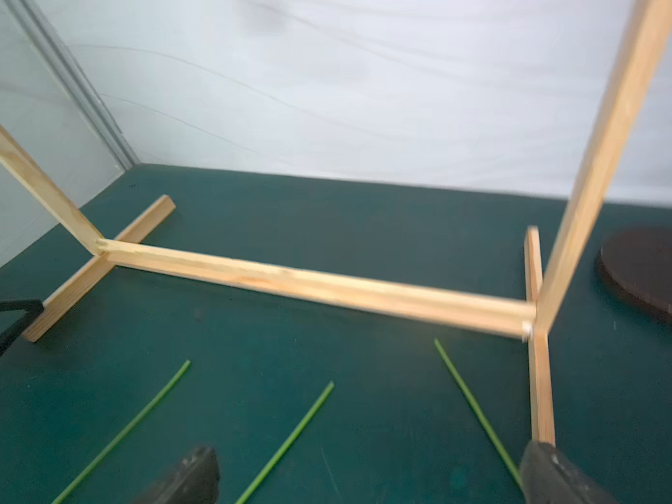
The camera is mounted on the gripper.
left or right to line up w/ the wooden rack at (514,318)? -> right
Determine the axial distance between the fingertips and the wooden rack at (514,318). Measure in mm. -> 213
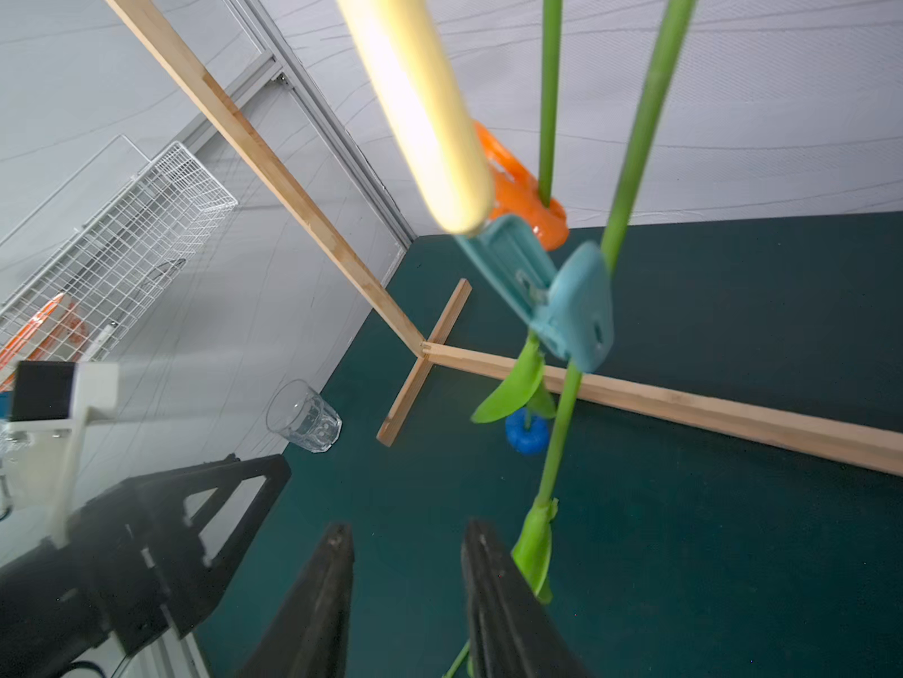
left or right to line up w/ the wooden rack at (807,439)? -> right
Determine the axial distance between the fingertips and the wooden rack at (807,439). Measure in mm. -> 160
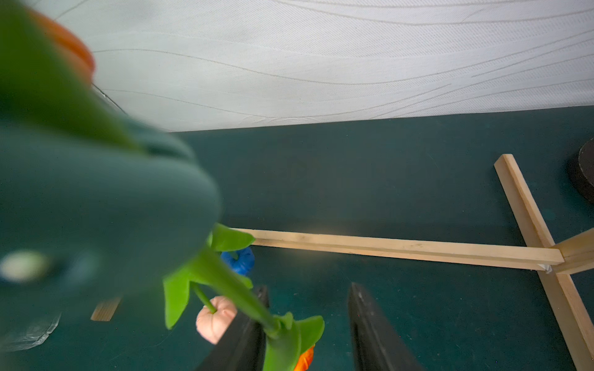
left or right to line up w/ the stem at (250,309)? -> left
